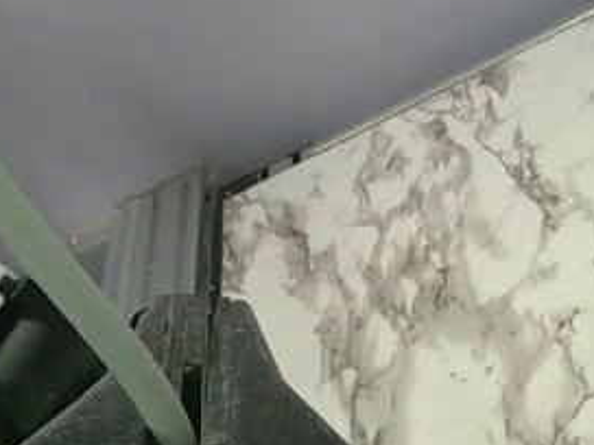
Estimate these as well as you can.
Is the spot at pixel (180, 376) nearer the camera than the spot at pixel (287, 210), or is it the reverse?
The spot at pixel (180, 376)
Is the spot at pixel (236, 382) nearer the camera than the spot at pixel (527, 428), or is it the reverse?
The spot at pixel (236, 382)
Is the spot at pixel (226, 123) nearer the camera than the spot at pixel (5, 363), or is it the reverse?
The spot at pixel (5, 363)
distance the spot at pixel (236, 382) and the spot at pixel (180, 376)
About 0.7 cm
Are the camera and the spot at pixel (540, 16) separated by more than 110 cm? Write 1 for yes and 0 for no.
0
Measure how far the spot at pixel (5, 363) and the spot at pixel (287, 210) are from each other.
About 26.6 cm
